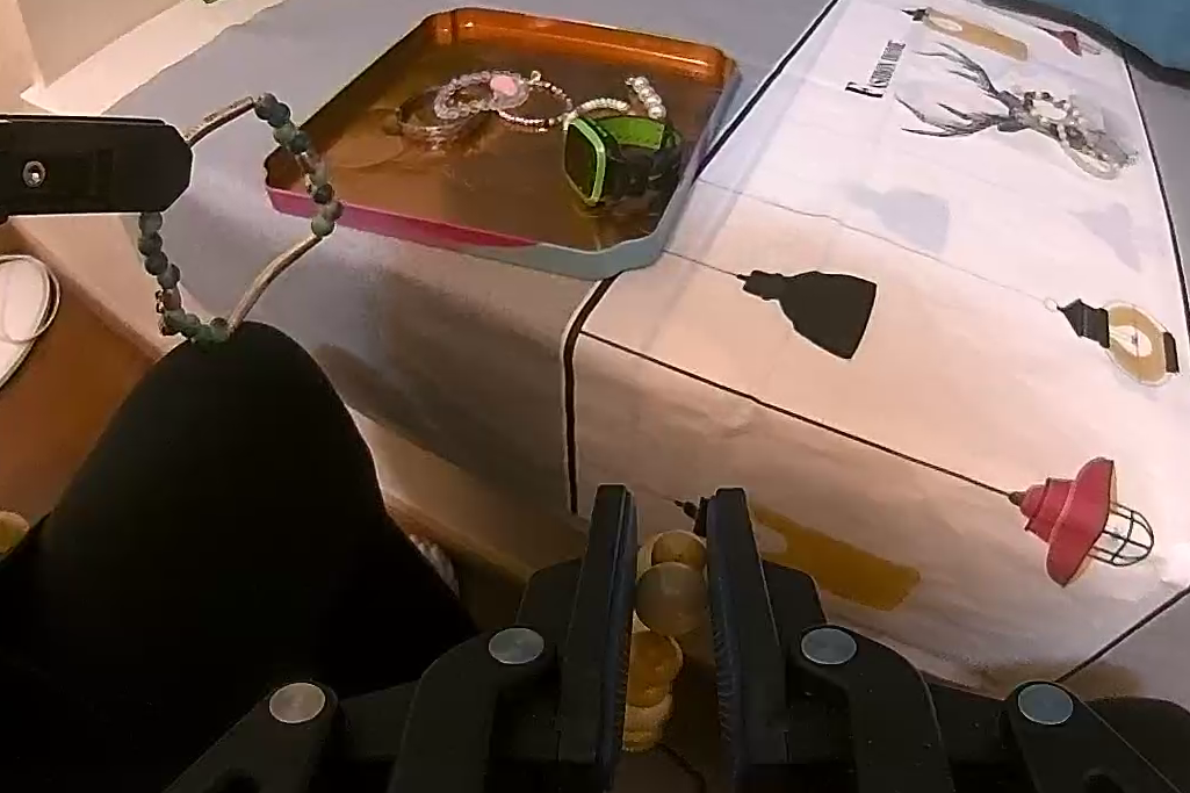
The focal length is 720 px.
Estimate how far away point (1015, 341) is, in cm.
33.6
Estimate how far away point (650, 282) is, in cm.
34.9
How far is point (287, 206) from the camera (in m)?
0.37
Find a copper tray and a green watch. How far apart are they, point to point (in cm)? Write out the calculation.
Copper tray: pixel (485, 194), depth ≈ 39.2 cm
Green watch: pixel (620, 157), depth ≈ 36.5 cm
Difference in the image plane ≈ 7.9 cm
Depth difference = 39.2 - 36.5 = 2.7 cm
Straight-line distance = √(difference in the image plane² + depth difference²) = √(7.9² + 2.7²) = 8.3 cm
